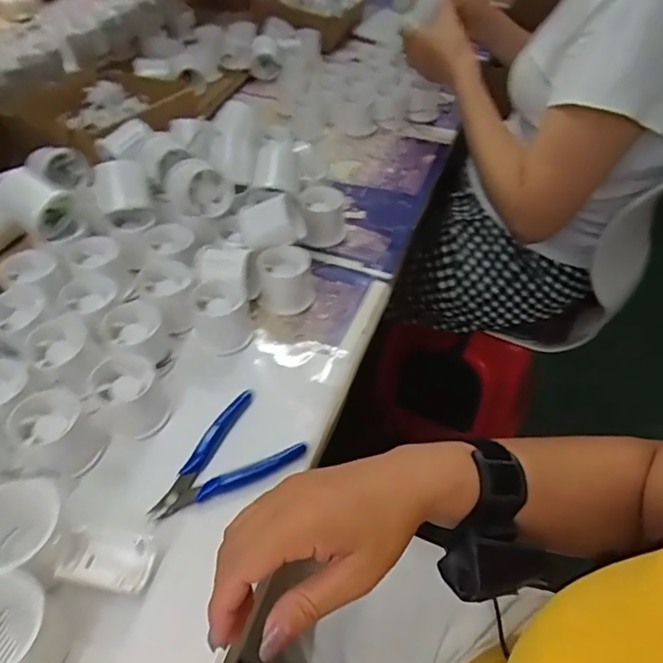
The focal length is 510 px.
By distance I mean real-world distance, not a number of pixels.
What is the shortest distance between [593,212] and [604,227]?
29 mm

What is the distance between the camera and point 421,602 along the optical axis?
0.493m

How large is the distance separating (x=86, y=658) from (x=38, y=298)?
11.97 inches

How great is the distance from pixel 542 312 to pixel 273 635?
703 millimetres

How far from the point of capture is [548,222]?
730mm

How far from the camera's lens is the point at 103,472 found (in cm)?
40.7

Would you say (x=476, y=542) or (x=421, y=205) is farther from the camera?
(x=421, y=205)

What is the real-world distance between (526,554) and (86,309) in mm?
422

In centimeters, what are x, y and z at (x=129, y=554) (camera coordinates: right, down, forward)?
(-14.1, 15.6, 36.0)

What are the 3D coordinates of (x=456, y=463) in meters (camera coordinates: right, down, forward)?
(0.078, 0.082, 0.319)

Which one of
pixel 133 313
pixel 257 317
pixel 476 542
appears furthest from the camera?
pixel 257 317

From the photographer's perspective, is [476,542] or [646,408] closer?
[476,542]

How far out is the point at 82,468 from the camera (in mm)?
407

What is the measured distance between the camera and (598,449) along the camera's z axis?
359 mm

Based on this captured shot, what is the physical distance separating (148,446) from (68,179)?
0.369 metres

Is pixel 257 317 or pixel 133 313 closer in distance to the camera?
pixel 133 313

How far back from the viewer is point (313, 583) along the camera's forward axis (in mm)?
266

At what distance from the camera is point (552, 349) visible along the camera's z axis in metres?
0.857

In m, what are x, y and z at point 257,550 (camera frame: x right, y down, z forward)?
(-0.038, 0.111, 0.261)

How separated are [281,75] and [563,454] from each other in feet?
2.827

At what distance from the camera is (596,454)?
355 mm

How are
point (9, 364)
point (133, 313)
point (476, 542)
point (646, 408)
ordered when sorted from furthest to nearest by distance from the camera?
point (646, 408), point (133, 313), point (9, 364), point (476, 542)

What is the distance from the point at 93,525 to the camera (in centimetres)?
38.2
